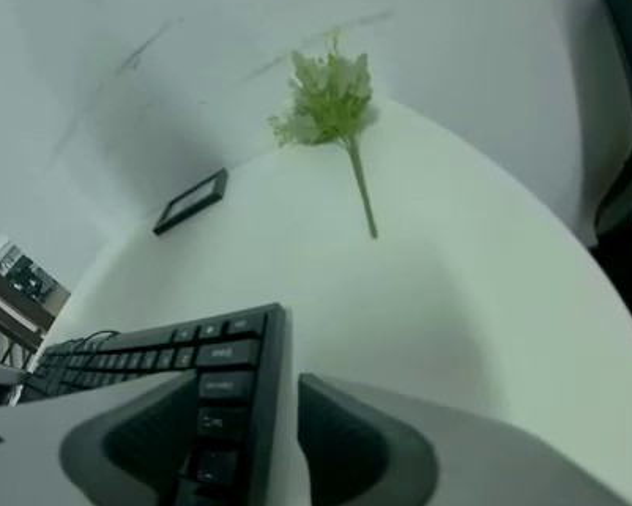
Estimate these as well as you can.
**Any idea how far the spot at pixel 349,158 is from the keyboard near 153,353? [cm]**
29.6 cm

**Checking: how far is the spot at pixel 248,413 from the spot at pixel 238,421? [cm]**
0.6 cm

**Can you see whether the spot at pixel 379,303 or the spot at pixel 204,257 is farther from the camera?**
The spot at pixel 204,257

